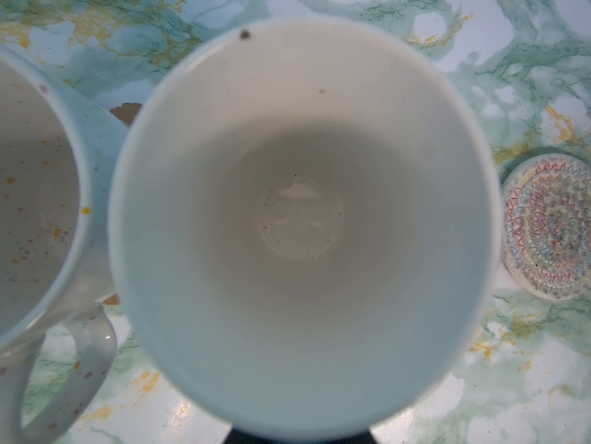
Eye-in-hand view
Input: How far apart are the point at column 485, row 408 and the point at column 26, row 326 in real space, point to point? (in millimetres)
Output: Just about 273 millimetres.
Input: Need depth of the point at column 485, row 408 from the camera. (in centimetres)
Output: Around 20 centimetres.
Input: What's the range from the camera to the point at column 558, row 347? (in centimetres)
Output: The depth is 20 centimetres.
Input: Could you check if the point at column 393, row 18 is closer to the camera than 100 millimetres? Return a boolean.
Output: false
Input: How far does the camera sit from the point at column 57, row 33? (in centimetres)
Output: I'd estimate 16 centimetres.
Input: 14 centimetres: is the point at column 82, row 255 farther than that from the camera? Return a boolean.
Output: false
